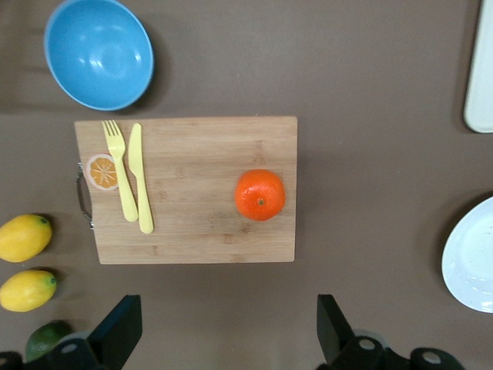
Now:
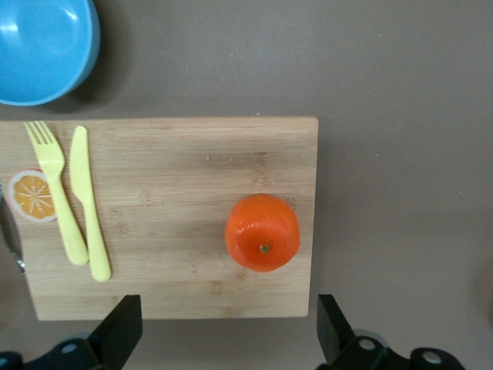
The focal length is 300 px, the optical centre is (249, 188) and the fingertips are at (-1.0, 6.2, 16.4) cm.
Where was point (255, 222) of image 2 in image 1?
[254, 185]
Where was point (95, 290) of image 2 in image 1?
[142, 241]
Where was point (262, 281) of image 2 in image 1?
[260, 234]
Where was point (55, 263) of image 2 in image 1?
[115, 220]
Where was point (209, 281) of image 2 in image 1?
[222, 234]
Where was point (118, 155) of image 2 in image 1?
[161, 143]
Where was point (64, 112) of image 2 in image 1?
[127, 114]
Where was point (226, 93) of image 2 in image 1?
[235, 100]
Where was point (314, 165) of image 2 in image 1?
[295, 149]
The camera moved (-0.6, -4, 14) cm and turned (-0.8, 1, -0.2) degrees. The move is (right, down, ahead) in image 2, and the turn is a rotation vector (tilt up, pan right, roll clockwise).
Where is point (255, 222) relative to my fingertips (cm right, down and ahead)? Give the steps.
Match in image 1: (254, 185)
Lens distortion: small
Corrected for the turn = (254, 185) rotated by (0.8, -1, 0.2) degrees = (249, 181)
Disparity in y = 181 - 222 = -41 px
Pixels from centre = 181 - 188 = -7 px
Depth = (focal length · move down - pixels from centre · move ahead) / disparity = (300 · (-4) - (-7) · 14) / (-41) = (-1200 - (-98)) / (-41) = -1102 / (-41) = 26.9 cm
Right of the camera = (x - centre x) · depth / focal length = (255 - 249) · 26.9 / 300 = 0.5 cm
Down from the camera = (y - centre y) · depth / focal length = (222 - 188) · 26.9 / 300 = 3.0 cm
Offset = (right, down, depth) - fingertips = (0.5, 3.0, 26.9) - (-1.0, 6.2, 16.4) = (1.5, -3.2, 10.5) cm
Would the fingertips close on that exact spot? no
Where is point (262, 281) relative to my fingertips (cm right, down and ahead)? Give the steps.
Match in image 1: (260, 234)
Lens distortion: small
Corrected for the turn = (260, 234) rotated by (0.8, -1, 0.2) degrees = (255, 230)
Disparity in y = 230 - 281 = -51 px
Pixels from centre = 230 - 188 = 42 px
Depth = (focal length · move down - pixels from centre · move ahead) / disparity = (300 · (-4) - 42 · 14) / (-51) = (-1200 - 588) / (-51) = -1788 / (-51) = 35.1 cm
Right of the camera = (x - centre x) · depth / focal length = (262 - 249) · 35.1 / 300 = 1.5 cm
Down from the camera = (y - centre y) · depth / focal length = (281 - 188) · 35.1 / 300 = 10.9 cm
Offset = (right, down, depth) - fingertips = (1.5, 10.9, 35.1) - (-1.0, 6.2, 16.4) = (2.5, 4.7, 18.7) cm
Would the fingertips close on that exact spot? no
